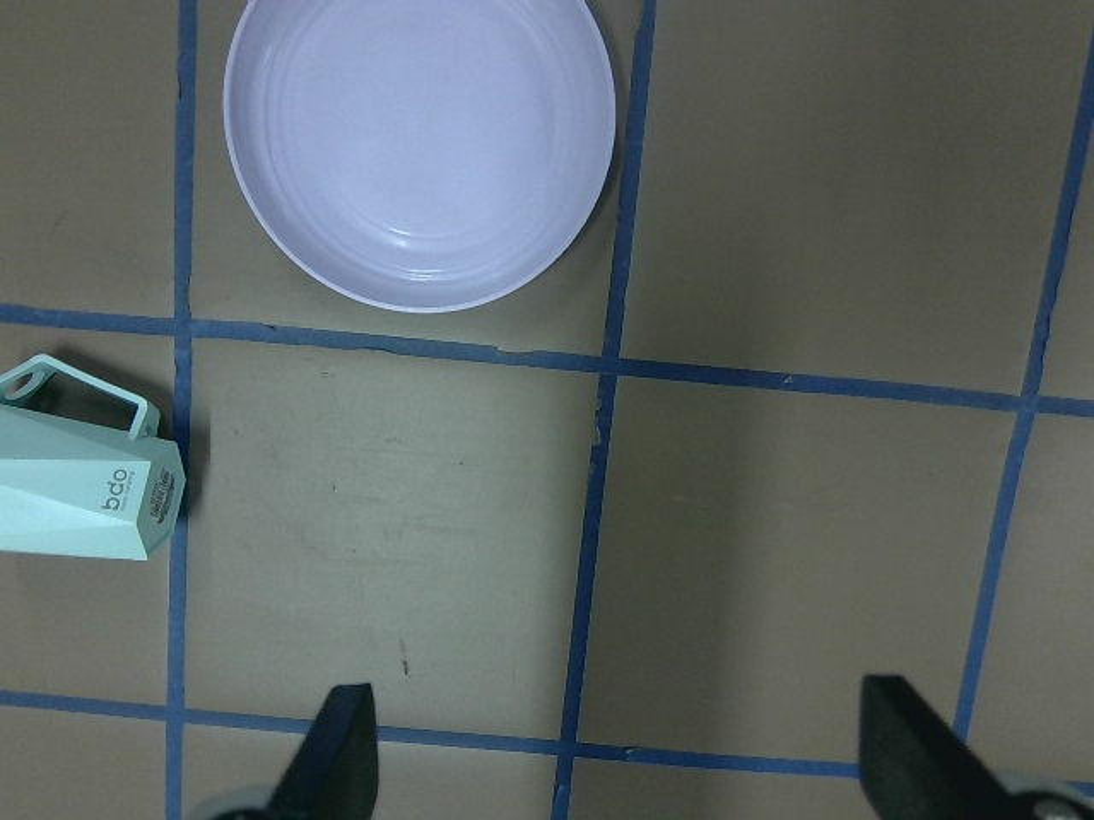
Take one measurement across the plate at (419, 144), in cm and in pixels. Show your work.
Actual span: about 19.6 cm
Edges: (231, 156), (609, 156)
Apparent span = 609 - 231 = 378 px
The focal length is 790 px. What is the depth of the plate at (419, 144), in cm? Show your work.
Distance from the camera = focal length * actual span / apparent span = 790 * 19.6 / 378 = 41.0 cm
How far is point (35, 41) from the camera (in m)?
0.423
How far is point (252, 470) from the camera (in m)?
0.463
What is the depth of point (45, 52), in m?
0.424
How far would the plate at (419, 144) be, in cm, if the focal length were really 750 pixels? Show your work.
Distance from the camera = focal length * actual span / apparent span = 750 * 19.6 / 378 = 38.9 cm
